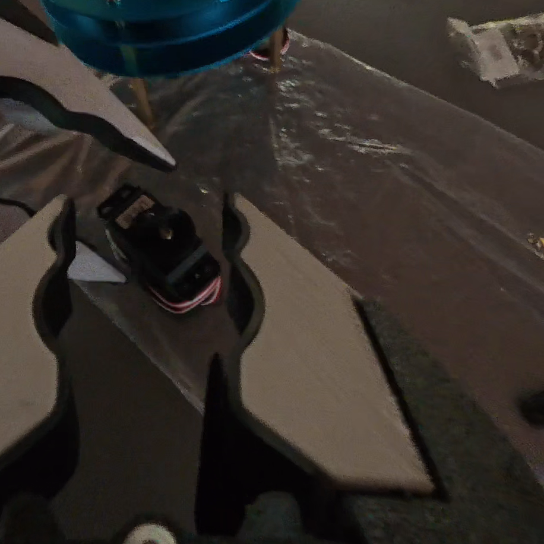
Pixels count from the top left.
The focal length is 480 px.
[INFO] lens-to-surface at (509, 335) distance: 20.1 cm
[INFO] distance from the surface at (343, 439) to the surface at (509, 335): 14.6 cm
[INFO] camera-to-surface at (288, 43) distance: 25.4 cm
[INFO] the surface at (271, 211) depth (from camera): 21.8 cm
[INFO] the surface at (244, 244) range from camera: 11.0 cm
[INFO] the surface at (113, 354) depth value: 18.8 cm
[INFO] the surface at (343, 439) camera range: 7.3 cm
[INFO] lens-to-surface at (119, 79) distance: 24.5 cm
